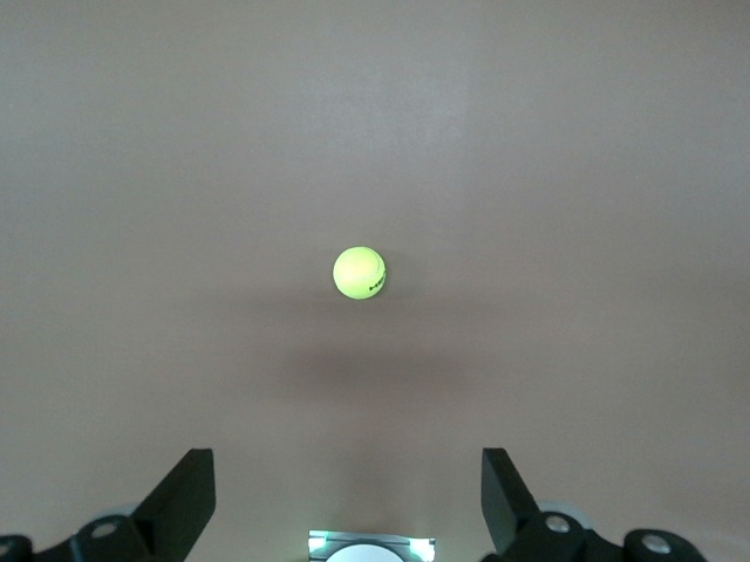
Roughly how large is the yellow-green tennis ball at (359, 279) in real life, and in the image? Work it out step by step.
Real size ≈ 6.4 cm
Endpoints: (359, 247), (359, 299)
Size in the image = 299 - 247 = 52 px
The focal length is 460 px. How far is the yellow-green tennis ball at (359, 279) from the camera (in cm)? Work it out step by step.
Distance = focal length · real size / size in the image = 460 · 6.4 / 52 = 56.6 cm
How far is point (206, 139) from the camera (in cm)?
57.6
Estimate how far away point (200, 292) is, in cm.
61.9
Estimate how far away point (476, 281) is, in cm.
60.7
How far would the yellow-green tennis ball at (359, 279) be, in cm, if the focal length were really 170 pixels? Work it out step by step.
Distance = focal length · real size / size in the image = 170 · 6.4 / 52 = 20.9 cm
